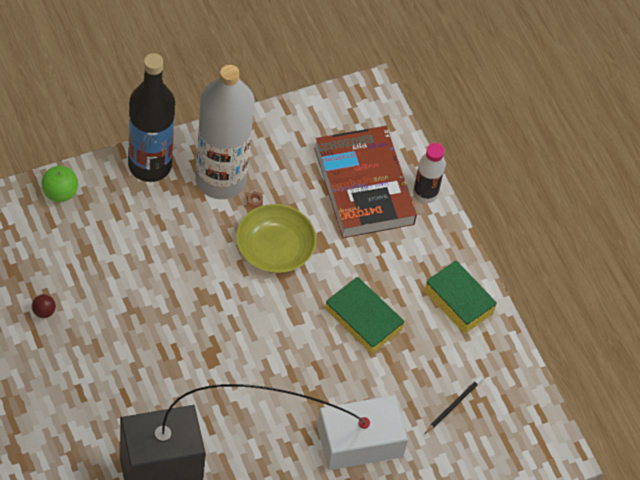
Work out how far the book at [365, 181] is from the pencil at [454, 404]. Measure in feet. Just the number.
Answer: 1.4
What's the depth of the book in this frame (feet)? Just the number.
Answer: 12.5
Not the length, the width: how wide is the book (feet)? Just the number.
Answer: 0.4
